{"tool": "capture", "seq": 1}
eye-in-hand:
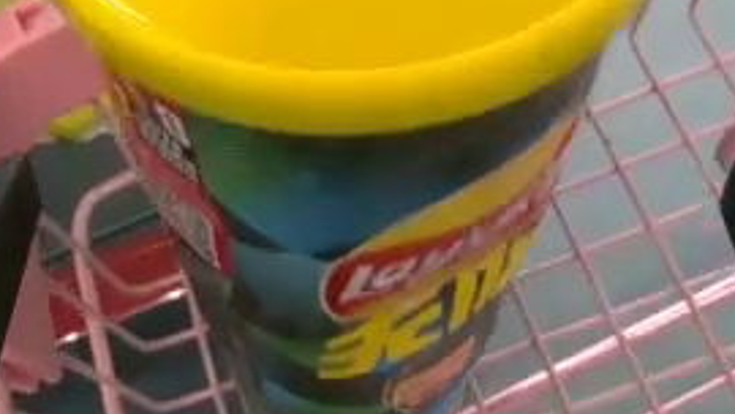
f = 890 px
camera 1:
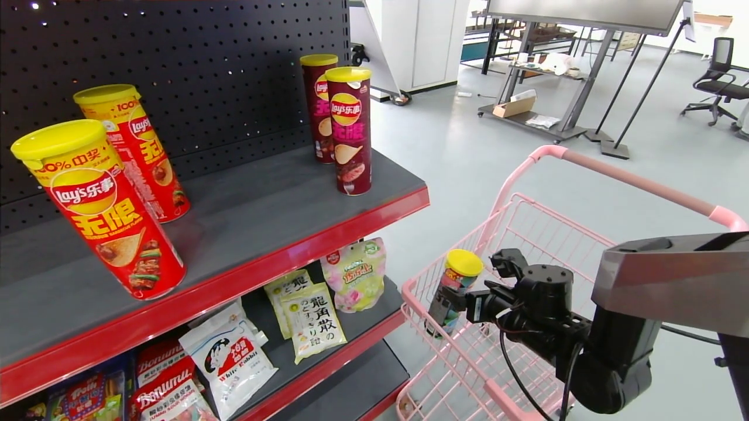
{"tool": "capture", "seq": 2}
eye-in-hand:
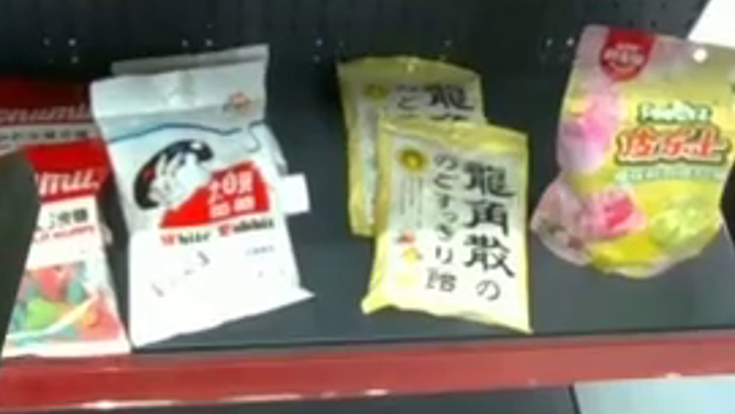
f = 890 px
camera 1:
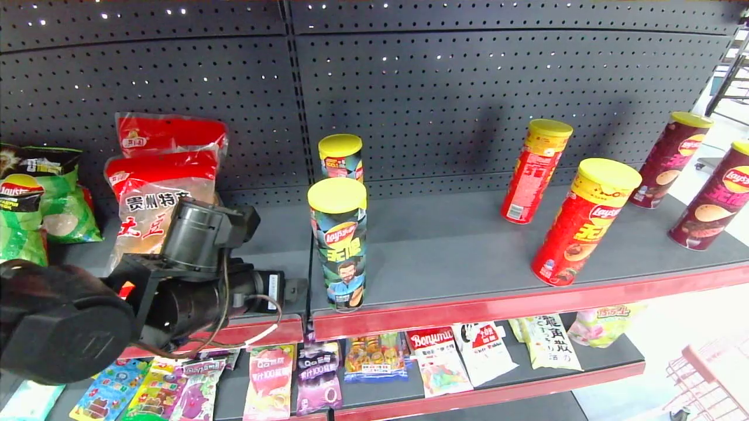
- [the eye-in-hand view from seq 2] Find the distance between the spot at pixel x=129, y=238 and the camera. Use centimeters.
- 66.9 cm.
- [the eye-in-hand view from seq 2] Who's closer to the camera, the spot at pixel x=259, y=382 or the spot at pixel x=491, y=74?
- The spot at pixel x=259, y=382.
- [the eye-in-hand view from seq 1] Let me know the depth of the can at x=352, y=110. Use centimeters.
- 7.4 cm.
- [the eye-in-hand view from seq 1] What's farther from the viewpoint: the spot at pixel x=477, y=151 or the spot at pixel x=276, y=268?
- The spot at pixel x=276, y=268.
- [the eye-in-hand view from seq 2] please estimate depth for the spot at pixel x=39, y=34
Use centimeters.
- 76.2 cm.
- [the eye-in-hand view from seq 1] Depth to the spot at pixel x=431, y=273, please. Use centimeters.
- 11.5 cm.
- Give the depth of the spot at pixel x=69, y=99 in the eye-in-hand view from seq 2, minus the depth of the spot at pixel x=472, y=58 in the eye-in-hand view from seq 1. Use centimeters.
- 68.4 cm.
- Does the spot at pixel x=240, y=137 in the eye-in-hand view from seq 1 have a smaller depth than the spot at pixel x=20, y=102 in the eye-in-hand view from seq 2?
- Yes.
